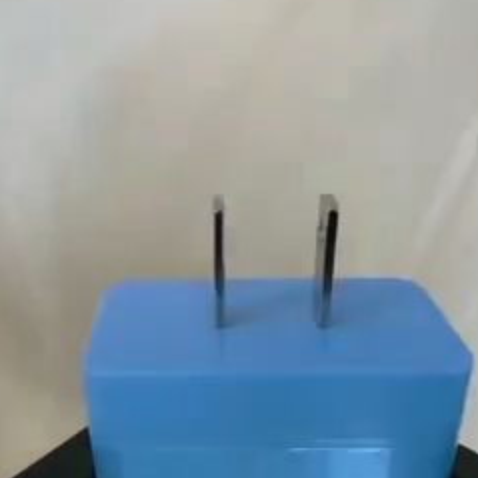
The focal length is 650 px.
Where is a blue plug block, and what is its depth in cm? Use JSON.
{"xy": [273, 473], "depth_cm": 7.9}
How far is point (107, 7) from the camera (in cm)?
11.3
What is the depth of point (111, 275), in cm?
12.6
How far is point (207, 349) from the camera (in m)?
0.078
